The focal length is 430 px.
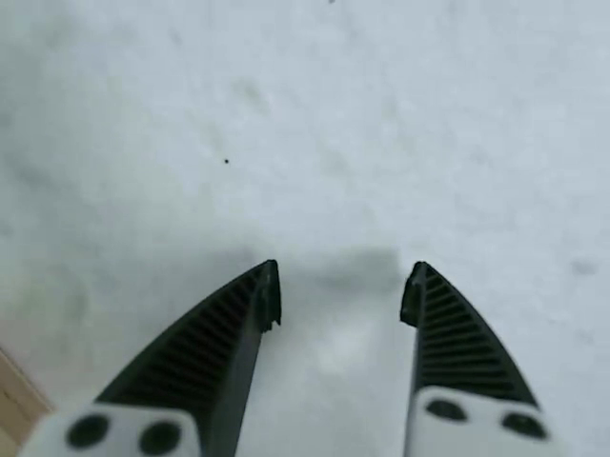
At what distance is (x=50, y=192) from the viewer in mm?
132

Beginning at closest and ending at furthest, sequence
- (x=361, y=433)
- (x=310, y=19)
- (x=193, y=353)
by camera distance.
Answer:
(x=193, y=353) → (x=310, y=19) → (x=361, y=433)

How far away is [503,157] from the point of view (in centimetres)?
12.7

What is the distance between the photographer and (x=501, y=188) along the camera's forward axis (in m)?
0.128

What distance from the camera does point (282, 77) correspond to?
0.407 feet

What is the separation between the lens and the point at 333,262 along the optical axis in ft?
0.439

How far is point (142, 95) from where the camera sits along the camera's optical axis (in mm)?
126

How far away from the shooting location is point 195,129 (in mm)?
128

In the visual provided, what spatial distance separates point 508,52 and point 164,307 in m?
0.128

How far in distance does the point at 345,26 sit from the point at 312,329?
9.2 centimetres

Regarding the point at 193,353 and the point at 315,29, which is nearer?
the point at 193,353

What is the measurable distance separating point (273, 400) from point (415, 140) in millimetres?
96

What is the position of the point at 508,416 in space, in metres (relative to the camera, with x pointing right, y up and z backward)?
(0.033, -0.032, -0.073)

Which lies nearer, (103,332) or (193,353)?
(193,353)

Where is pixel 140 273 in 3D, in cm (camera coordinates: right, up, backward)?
(-5.5, -1.4, -13.6)

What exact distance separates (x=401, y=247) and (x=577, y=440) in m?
0.090

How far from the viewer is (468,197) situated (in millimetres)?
130

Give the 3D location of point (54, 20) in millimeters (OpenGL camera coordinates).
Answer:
(-74, 60, -123)

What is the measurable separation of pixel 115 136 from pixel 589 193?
0.466 feet

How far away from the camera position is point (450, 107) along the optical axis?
0.124 meters

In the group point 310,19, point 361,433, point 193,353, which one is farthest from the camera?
point 361,433
